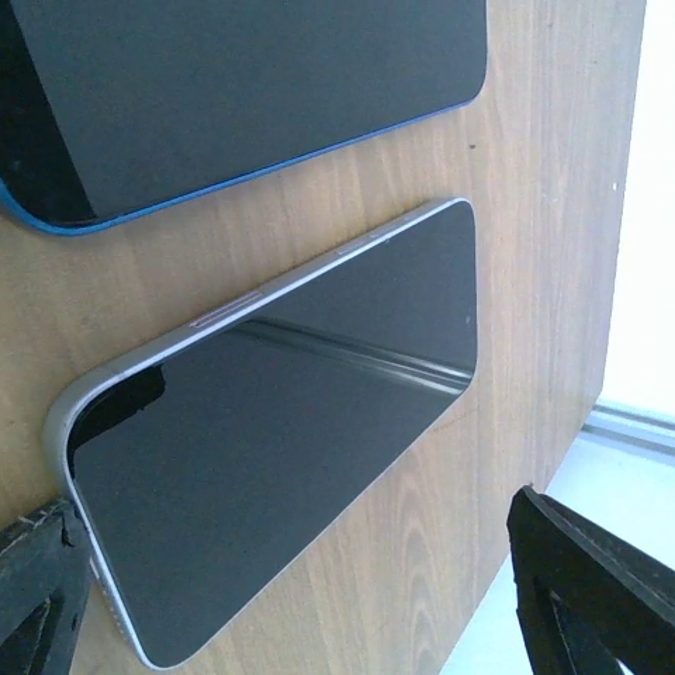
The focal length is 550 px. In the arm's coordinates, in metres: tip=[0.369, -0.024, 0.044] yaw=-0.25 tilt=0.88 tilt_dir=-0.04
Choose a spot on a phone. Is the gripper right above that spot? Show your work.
Phone: at (99, 113)
Going straight down, the gripper lands at: (196, 475)
Gap right in the image ≈ -0.014 m
Gap up in the image ≈ 0.069 m
Image right, in the arm's axes = (cos(yaw), sin(yaw)) = (cos(-0.25), sin(-0.25)) = (0.969, -0.247)
Image up, in the arm's axes = (-sin(yaw), cos(yaw)) = (0.247, 0.969)
Move = gap right * image right + gap up * image up = -0.014 * (0.969, -0.247) + 0.069 * (0.247, 0.969) = (0.003, 0.070) m
Target = tip + move = (0.369, -0.024) + (0.003, 0.070) = (0.372, 0.046) m
Length of the move = sqrt(0.003^2 + 0.070^2) = 0.070 m
Lined up (within 0.02 m)? 0.070 >= 0.02, so no
